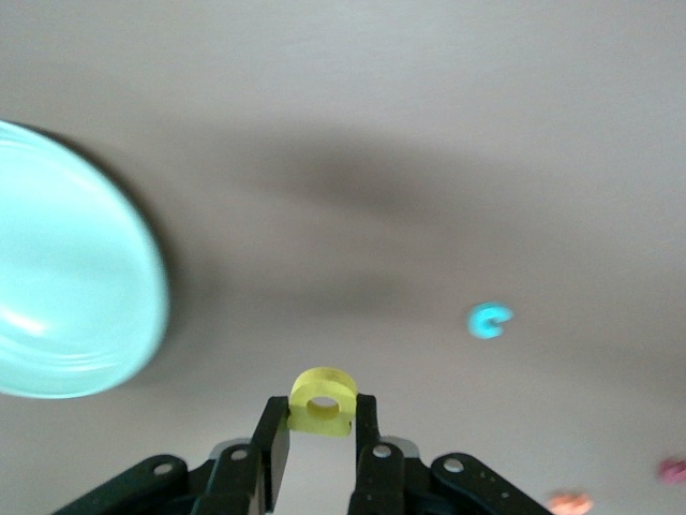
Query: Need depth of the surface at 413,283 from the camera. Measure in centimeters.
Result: Roughly 28.8 centimeters from the viewpoint.
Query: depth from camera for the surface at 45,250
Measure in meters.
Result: Roughly 0.281 meters from the viewpoint.
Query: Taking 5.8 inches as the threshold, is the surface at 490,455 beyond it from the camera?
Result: Yes.
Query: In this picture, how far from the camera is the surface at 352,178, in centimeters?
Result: Approximately 26.0 centimeters.
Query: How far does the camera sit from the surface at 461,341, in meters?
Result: 0.306 meters.
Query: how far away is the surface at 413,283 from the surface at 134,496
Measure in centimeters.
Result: roughly 21.8 centimeters
